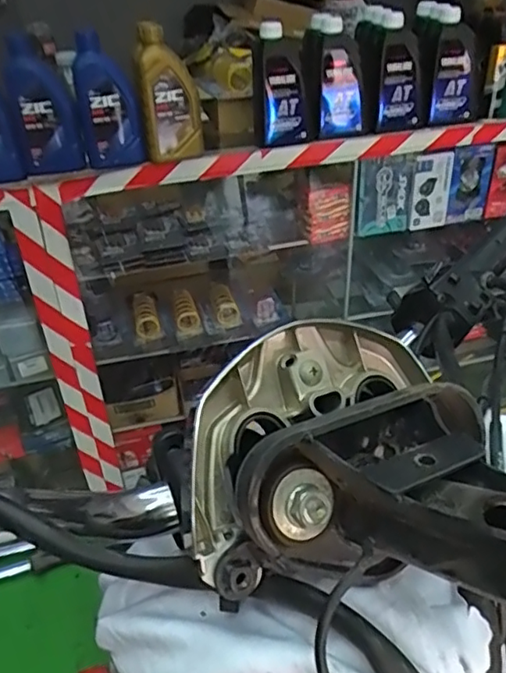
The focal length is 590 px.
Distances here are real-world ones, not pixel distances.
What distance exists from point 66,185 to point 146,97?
8.92 inches

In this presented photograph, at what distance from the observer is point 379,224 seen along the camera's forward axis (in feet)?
4.61

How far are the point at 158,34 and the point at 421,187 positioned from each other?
673 mm

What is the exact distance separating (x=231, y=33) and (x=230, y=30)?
1.6cm

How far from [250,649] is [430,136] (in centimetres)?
127.7

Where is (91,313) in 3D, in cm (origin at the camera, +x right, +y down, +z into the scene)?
(-64.1, -9.0, 234.7)

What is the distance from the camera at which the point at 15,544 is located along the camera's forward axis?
1.64m

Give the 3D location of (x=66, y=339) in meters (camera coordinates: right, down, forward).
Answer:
(-0.424, 0.007, 1.343)

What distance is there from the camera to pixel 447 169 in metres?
1.36

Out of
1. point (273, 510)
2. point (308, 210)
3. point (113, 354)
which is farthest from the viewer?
point (113, 354)

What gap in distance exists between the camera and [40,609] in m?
1.43

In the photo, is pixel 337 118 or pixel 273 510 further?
pixel 337 118

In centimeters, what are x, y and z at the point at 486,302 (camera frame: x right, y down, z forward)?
(16.7, -2.5, 42.9)

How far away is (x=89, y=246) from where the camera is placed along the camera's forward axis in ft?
4.43

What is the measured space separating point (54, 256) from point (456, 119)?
2.986 ft

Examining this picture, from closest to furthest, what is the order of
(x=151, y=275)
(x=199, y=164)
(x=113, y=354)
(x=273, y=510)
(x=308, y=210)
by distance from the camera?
(x=273, y=510), (x=199, y=164), (x=308, y=210), (x=113, y=354), (x=151, y=275)

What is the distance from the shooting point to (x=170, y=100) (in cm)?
109.6

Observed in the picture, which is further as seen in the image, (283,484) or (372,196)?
(372,196)

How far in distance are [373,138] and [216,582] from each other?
3.944 feet

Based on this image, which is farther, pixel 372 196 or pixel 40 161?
pixel 372 196

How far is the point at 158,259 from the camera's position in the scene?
1.33 m

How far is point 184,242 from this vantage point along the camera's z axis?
4.581 ft

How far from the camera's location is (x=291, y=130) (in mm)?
1211
